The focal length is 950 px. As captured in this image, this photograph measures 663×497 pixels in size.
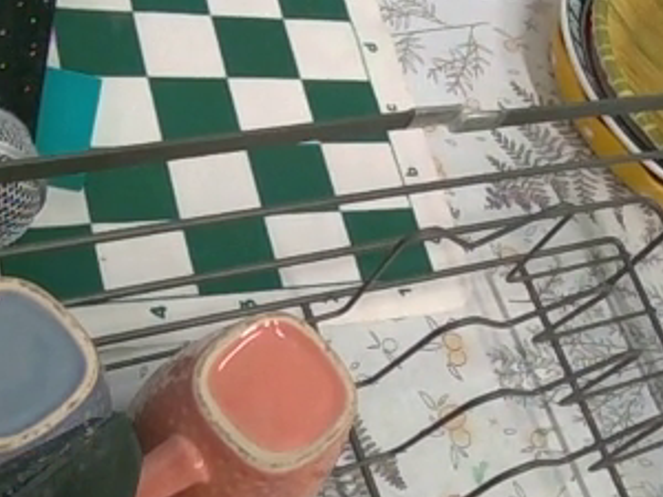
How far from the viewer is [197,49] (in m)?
0.459

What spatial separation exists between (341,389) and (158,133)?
19.8 centimetres

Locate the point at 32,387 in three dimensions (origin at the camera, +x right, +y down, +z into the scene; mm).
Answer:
(-74, 35, 243)

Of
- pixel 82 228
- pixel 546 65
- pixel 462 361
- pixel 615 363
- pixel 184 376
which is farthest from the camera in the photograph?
pixel 546 65

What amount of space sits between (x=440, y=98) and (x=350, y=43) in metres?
0.054

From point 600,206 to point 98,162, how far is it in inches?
9.35

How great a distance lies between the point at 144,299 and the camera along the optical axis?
38.7 cm

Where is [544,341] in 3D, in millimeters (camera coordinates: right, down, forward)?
(102, 44, 442)

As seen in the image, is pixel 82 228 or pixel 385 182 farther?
pixel 385 182

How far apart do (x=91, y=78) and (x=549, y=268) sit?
229 mm

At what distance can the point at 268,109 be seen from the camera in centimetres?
45.5

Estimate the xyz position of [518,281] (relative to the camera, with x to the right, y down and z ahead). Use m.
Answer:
(0.089, 0.016, 0.444)

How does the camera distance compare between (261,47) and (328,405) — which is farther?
(261,47)

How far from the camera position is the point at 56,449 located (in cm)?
12.6

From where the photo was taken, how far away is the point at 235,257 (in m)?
0.411

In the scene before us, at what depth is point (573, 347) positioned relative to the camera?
1.469ft

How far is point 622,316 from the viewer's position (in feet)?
1.429

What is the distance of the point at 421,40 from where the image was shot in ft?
1.686

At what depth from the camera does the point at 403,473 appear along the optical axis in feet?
1.273

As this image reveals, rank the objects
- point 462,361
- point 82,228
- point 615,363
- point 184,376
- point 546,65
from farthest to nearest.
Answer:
1. point 546,65
2. point 615,363
3. point 462,361
4. point 82,228
5. point 184,376

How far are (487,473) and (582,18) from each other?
0.263m

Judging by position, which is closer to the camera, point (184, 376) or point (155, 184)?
point (184, 376)

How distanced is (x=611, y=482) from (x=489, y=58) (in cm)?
23.9
